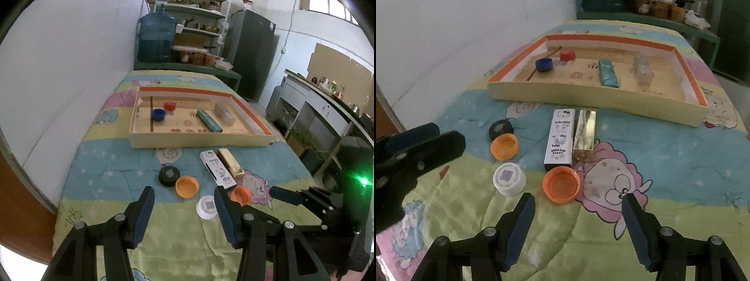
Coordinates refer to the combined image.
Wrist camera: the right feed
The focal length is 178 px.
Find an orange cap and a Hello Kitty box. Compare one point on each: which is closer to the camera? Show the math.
Orange cap: pixel (561, 185), depth ≈ 14.6 cm
Hello Kitty box: pixel (560, 138), depth ≈ 17.4 cm
Compare the depths: 14.6 < 17.4
Closer: orange cap
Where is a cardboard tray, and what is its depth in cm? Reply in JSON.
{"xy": [597, 99], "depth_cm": 20.3}
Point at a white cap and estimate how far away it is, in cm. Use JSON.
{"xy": [510, 179], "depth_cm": 14.7}
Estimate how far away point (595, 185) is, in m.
0.152
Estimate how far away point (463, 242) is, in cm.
6.4
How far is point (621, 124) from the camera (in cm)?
19.7
